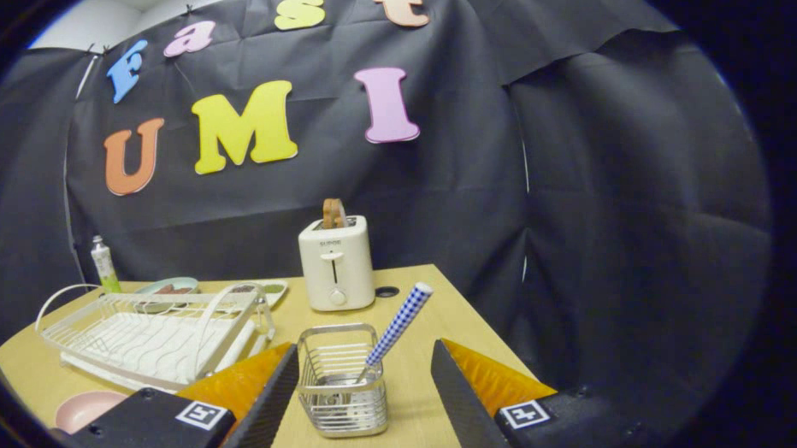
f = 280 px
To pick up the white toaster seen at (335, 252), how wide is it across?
12.0 cm
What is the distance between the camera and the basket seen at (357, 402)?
20.4 cm
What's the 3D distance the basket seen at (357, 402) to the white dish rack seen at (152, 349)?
36.9 cm
